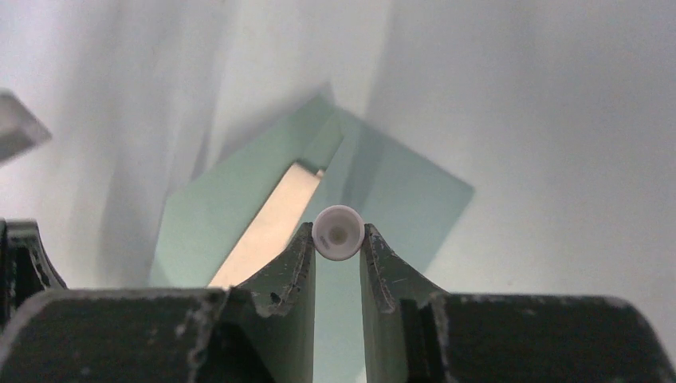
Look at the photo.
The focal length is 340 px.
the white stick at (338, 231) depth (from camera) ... 0.128 m
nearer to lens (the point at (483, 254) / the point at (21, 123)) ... the point at (21, 123)
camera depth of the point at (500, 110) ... 0.222 m
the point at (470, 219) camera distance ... 0.212 m
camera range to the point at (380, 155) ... 0.227 m
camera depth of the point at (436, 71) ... 0.233 m
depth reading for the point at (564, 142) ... 0.213 m
